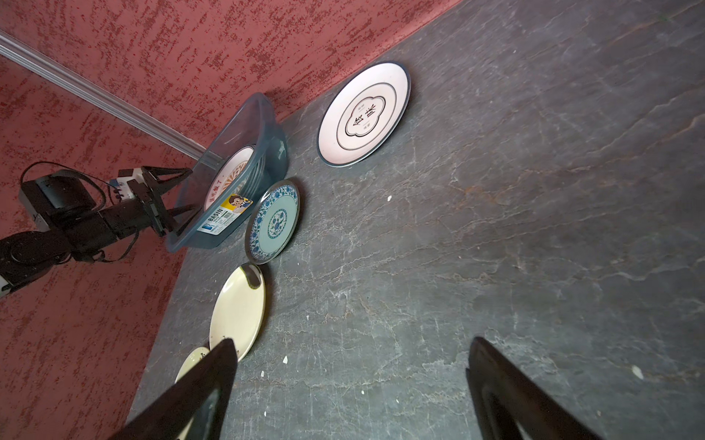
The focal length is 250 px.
**In the direction the gripper is pointing, would moving 0.52 m take the fingertips beyond the plastic bin at <265, 164>?**
yes

**What lateral direction should the gripper take to retreat from the white plate at <363, 115>?**
left

**Which way along the left-right axis of the frame is the plastic bin at <265, 164> from the hand?**
left

